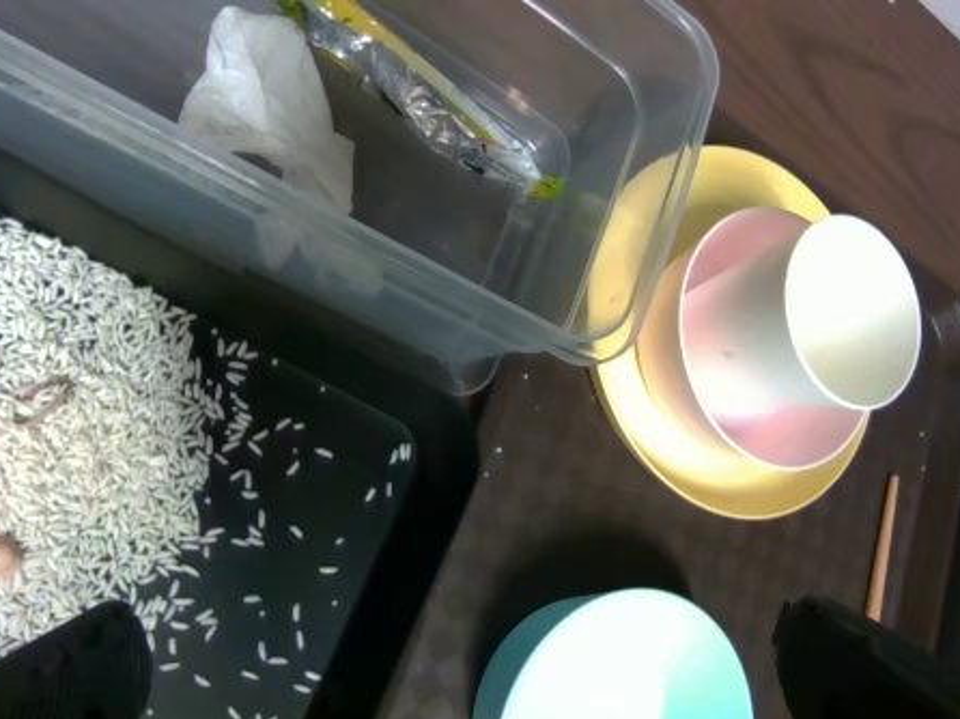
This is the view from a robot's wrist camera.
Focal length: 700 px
To centre the white cup in the photo, should the white cup be slid right or left, as seen from the camera?
=> left
Turning the photo upside down by flipping it top to bottom, on which side would the white cup appear, right or left?
=> right
